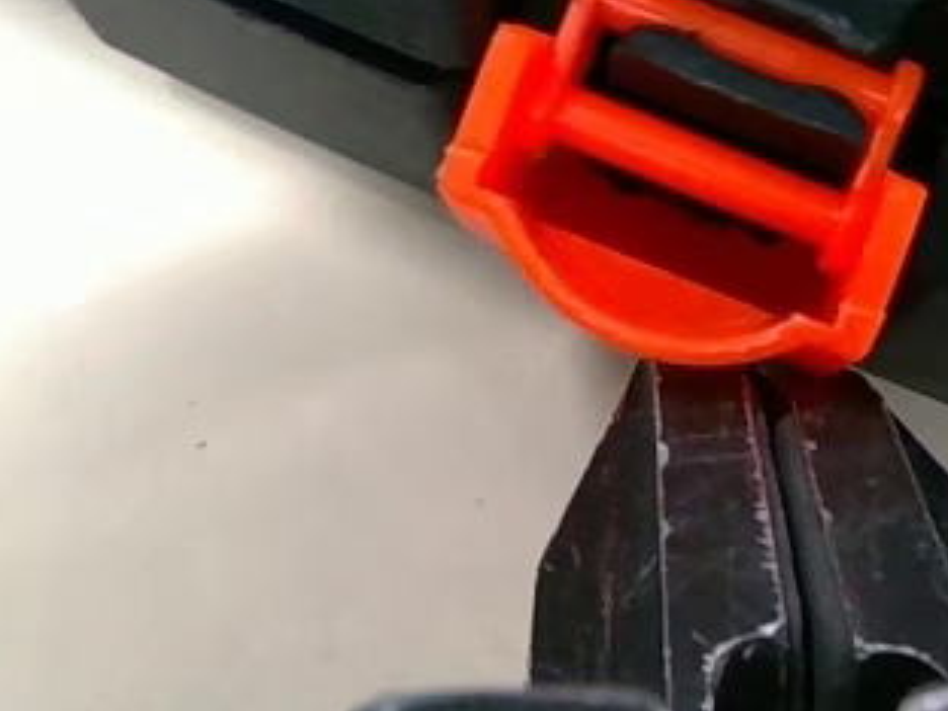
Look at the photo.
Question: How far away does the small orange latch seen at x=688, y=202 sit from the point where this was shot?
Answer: About 3.1 inches.

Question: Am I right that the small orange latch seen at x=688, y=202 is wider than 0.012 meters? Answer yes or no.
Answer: Yes.

